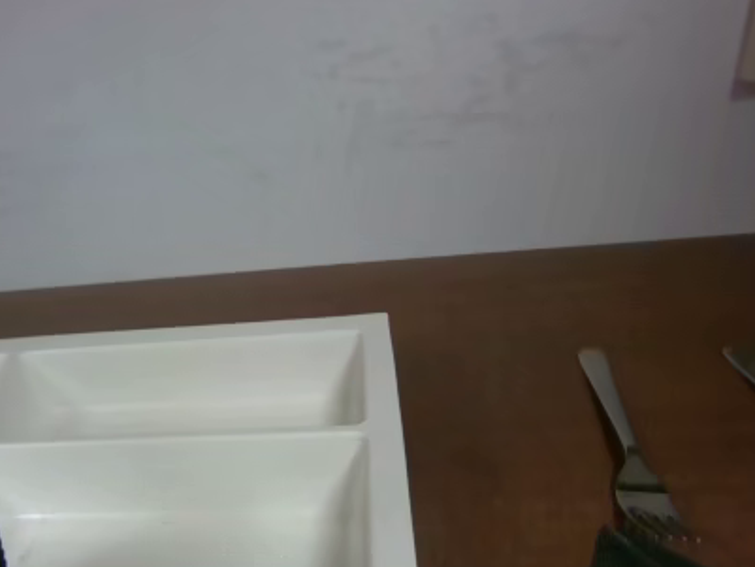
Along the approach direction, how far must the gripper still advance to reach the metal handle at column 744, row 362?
28.5 cm.
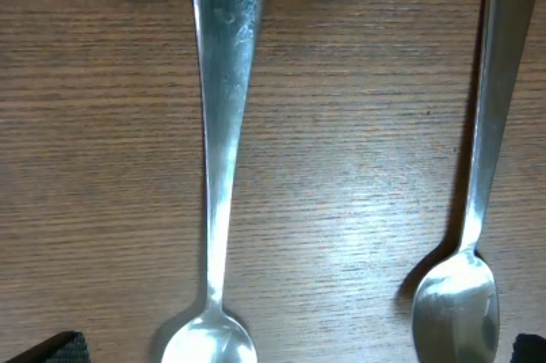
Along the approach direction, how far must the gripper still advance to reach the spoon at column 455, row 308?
7.8 cm.
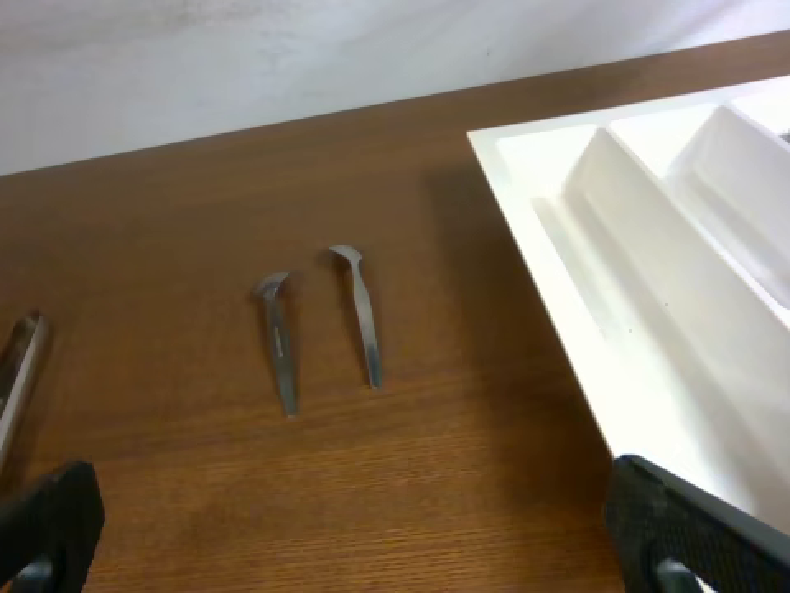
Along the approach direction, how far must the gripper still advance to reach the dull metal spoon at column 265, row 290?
26.5 cm.
